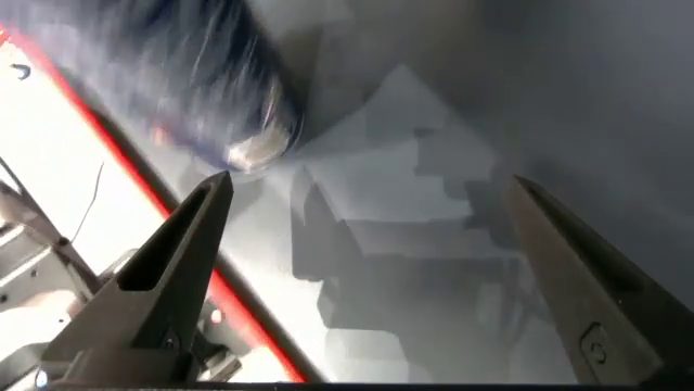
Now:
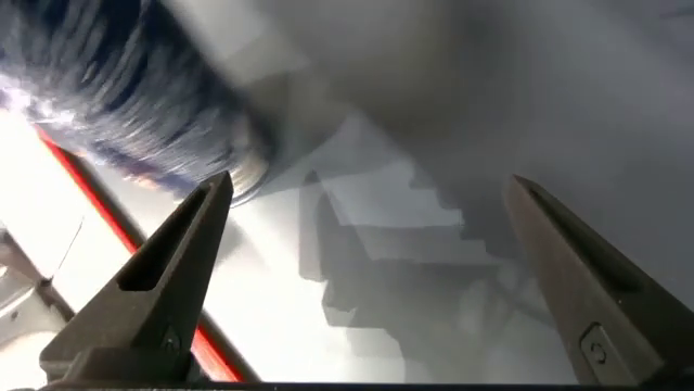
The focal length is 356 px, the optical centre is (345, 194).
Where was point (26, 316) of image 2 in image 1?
[44, 274]
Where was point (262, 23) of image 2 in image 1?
out of view
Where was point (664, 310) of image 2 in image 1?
on the gripper
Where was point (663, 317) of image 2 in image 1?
on the gripper
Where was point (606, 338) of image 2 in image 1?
on the gripper
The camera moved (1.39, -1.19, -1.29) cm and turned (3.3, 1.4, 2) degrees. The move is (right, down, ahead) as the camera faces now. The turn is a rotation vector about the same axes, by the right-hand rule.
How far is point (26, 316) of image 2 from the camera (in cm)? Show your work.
Match in image 1: (44, 274)
Lens distortion: small
With the camera's turn undone = (44, 274) rotated by (-3.3, -1.4, -2) degrees = (27, 309)
Shift in y = 309 - 316 = -7 px, too small to triangulate
Depth by eye: about 35.4 cm
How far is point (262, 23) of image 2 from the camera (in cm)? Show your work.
Match in image 1: out of view, so can't triangulate
Depth by eye: about 24.5 cm
